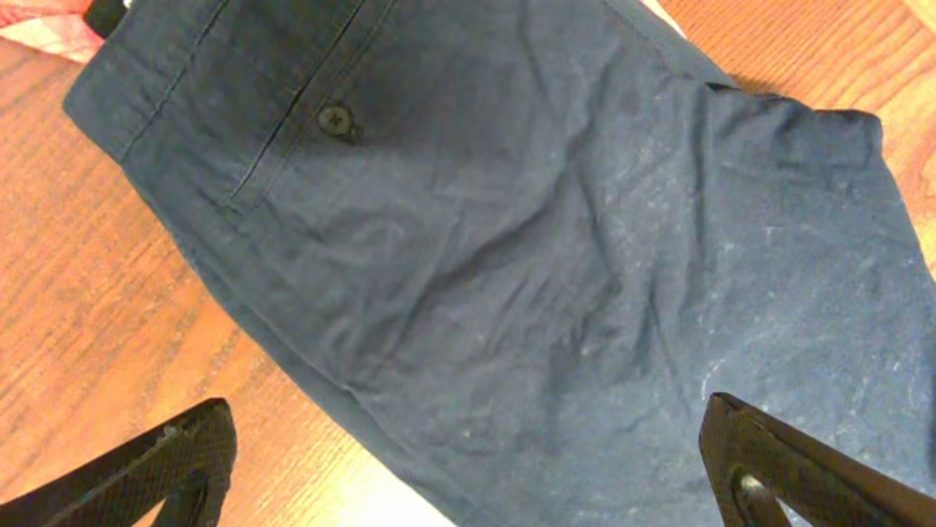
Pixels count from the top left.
Along the approach axis, how far is the cloth located at <534, 239> ahead of the jaws? Use centimetres. Reply in plain English.
For the fingertips to be even with the cloth located at <534, 239>, the arm must advance 16.1 cm.
How far must the arm move sideways so the gripper is aligned with the cloth located at <534, 239>? Use centimetres. Reply in plain English.
The horizontal offset in the image from the tool tip to the cloth located at <534, 239> is 3.6 cm right.
